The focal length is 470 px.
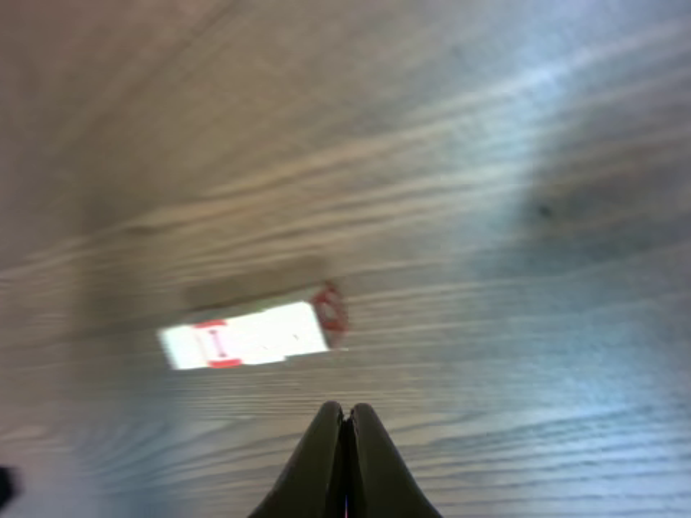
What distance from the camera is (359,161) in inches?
9.58

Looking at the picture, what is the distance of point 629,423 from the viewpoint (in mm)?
224

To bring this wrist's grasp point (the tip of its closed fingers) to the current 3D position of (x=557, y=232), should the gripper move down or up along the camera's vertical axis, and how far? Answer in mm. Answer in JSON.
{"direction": "up", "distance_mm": 47}

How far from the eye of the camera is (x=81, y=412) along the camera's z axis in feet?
1.425

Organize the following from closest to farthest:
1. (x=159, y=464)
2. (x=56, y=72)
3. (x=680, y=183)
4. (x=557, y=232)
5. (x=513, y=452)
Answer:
(x=680, y=183), (x=557, y=232), (x=513, y=452), (x=56, y=72), (x=159, y=464)

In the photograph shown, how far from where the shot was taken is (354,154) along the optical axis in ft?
0.796

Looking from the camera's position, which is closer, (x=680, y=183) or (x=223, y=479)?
(x=680, y=183)

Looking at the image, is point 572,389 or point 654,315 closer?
point 654,315

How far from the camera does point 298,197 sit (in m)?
0.265

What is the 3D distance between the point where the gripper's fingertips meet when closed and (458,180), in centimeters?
15.8

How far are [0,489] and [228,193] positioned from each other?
19.1 centimetres

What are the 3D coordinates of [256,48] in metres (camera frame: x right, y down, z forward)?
(-0.047, -0.113, 0.248)

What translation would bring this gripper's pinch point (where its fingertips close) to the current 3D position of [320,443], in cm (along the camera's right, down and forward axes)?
(-0.4, -0.5, -2.1)

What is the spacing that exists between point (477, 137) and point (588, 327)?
0.339ft

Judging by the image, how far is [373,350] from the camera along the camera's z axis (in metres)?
0.274

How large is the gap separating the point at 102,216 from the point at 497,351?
28.6cm

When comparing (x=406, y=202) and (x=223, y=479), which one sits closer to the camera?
(x=406, y=202)

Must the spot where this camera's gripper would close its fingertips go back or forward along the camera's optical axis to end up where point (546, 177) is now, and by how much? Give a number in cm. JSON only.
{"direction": "forward", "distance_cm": 11.2}

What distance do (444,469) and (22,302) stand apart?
1.284 ft

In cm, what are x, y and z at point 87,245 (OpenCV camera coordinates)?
(-19.9, -1.1, 35.8)

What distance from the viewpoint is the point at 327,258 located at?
0.881ft

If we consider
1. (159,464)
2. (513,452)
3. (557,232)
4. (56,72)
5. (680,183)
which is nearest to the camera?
(680,183)

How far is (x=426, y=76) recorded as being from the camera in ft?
0.709

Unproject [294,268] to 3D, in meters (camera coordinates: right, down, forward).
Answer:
(-0.031, 0.005, 0.281)

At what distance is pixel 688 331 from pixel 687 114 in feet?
0.302

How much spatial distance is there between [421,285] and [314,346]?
66 mm

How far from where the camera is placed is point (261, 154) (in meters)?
0.267
